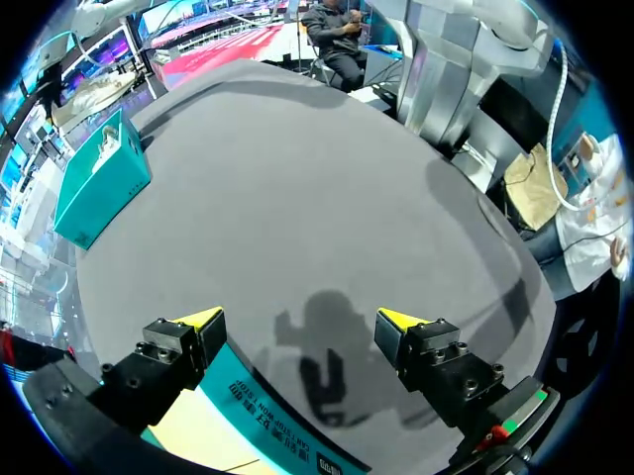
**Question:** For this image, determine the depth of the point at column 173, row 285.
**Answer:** 30.8 cm.

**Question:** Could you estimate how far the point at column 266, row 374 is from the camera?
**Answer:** Somewhere near 25.6 cm.

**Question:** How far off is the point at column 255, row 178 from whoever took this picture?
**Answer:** About 39.4 cm from the camera.

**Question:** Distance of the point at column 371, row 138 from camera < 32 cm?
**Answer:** No

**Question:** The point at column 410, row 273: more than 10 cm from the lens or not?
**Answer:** Yes

